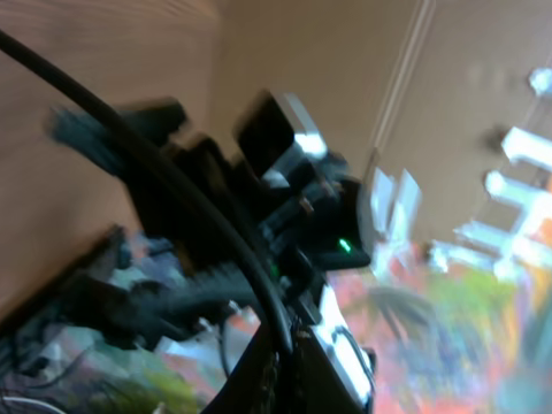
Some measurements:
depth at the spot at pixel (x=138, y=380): 151 centimeters
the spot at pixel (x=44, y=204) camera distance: 45 centimeters
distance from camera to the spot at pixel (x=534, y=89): 79 centimeters
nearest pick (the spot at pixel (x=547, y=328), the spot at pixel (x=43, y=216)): the spot at pixel (x=43, y=216)
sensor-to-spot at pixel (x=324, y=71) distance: 85 centimeters
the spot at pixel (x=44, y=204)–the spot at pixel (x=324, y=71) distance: 63 centimeters
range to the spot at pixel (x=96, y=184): 55 centimeters
